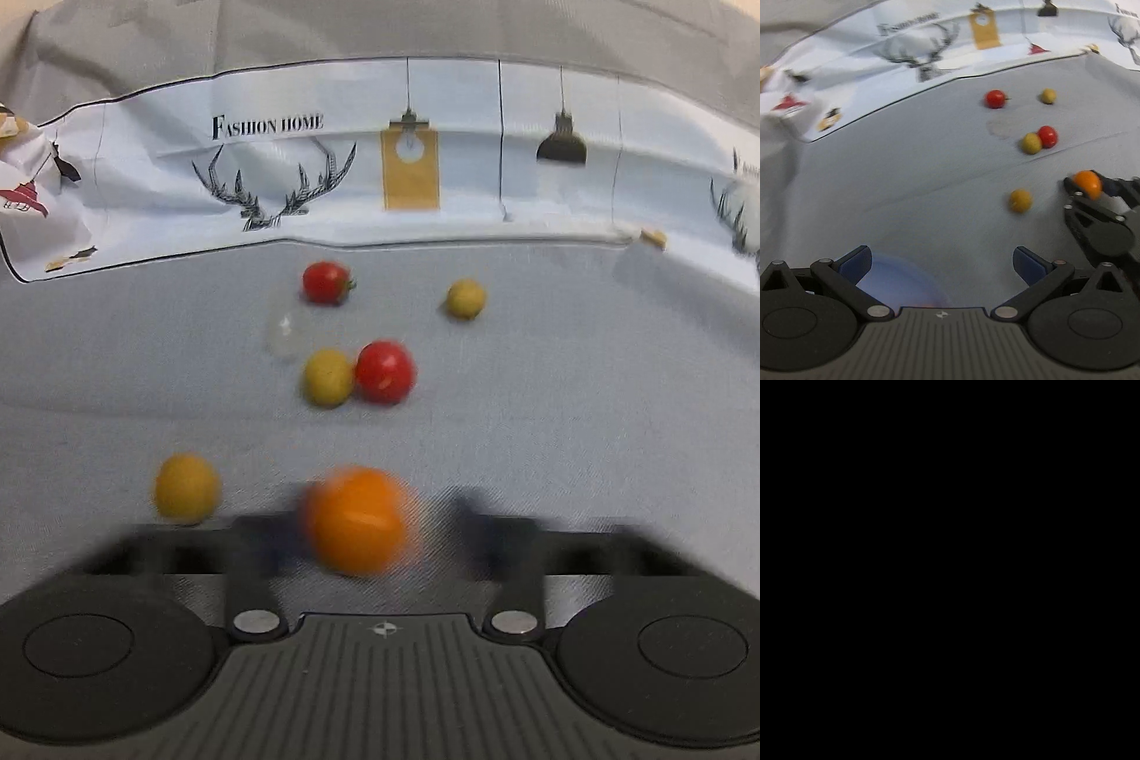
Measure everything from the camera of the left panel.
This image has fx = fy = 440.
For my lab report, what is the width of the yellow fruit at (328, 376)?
0.025 m.
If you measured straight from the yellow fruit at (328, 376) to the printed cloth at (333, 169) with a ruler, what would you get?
0.317 m.
